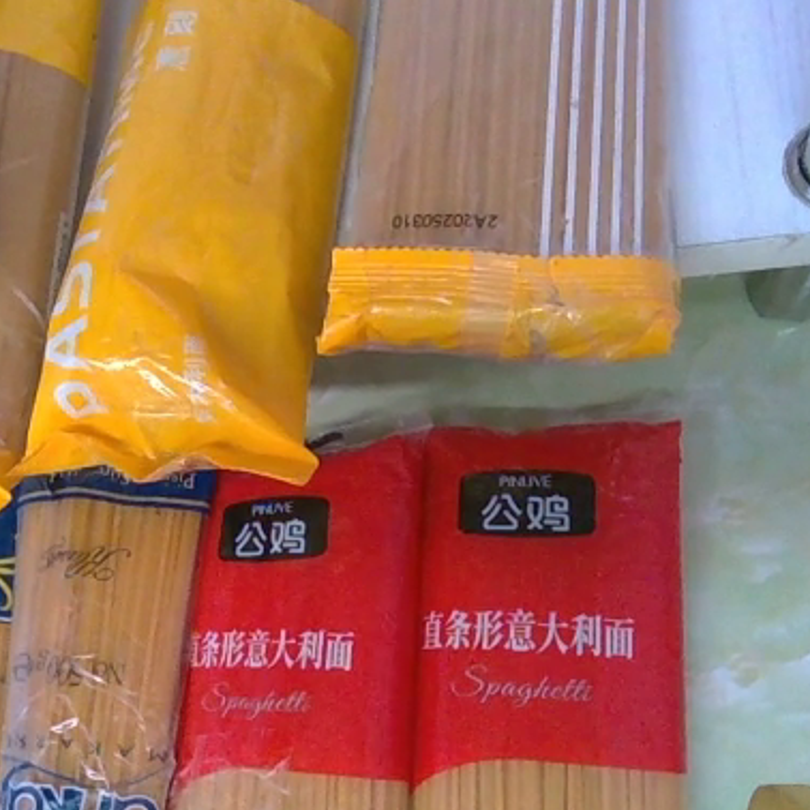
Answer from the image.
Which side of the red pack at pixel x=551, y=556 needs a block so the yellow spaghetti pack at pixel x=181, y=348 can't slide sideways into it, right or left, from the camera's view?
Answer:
left
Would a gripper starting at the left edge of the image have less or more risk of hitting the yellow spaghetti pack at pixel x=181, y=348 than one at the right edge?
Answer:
more
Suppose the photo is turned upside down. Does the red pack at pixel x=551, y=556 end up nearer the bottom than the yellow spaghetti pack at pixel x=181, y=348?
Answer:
no
